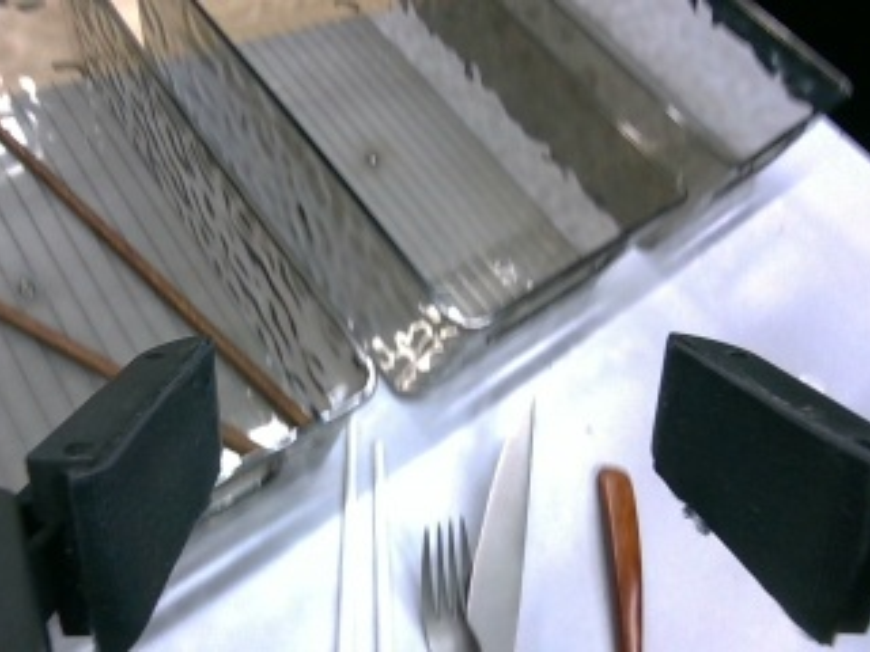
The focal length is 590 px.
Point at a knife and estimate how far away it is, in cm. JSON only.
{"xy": [498, 569], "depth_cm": 23.3}
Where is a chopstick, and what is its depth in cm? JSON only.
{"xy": [289, 408], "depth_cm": 25.0}
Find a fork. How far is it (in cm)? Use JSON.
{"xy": [444, 582], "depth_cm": 23.3}
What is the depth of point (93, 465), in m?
0.06
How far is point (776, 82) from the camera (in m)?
0.39
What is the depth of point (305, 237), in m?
0.27
